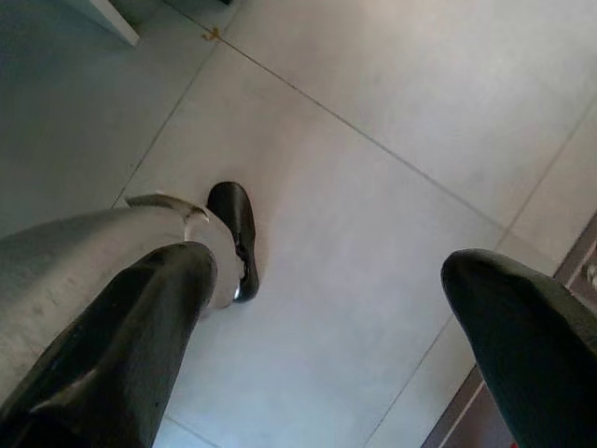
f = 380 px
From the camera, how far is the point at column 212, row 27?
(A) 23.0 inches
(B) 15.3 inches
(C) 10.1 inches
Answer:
A
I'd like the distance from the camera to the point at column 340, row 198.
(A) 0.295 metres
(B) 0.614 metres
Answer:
B
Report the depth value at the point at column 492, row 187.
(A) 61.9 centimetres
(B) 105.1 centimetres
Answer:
A
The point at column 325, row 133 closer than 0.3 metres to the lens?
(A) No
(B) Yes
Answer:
A
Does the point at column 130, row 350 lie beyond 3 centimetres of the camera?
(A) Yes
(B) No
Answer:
A
